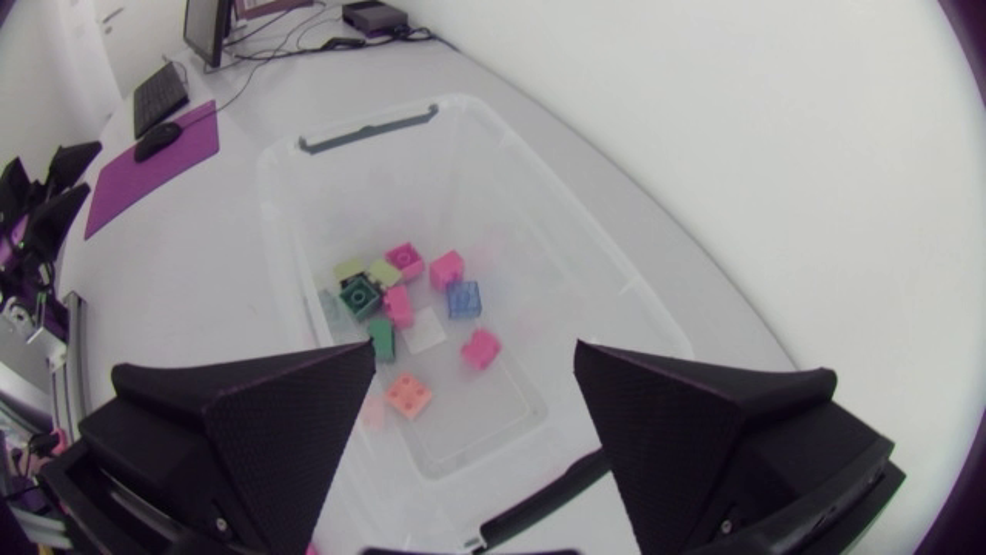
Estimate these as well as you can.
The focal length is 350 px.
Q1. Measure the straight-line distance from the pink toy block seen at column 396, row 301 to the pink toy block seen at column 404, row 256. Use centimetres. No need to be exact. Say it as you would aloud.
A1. six centimetres

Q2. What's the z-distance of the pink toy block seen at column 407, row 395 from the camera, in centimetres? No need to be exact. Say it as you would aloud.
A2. twenty-eight centimetres

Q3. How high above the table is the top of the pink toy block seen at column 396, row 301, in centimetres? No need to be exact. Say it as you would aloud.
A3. three centimetres

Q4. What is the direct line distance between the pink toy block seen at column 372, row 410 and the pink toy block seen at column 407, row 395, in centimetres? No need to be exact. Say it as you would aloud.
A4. four centimetres

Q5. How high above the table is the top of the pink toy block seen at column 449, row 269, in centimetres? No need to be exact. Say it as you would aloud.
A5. three centimetres

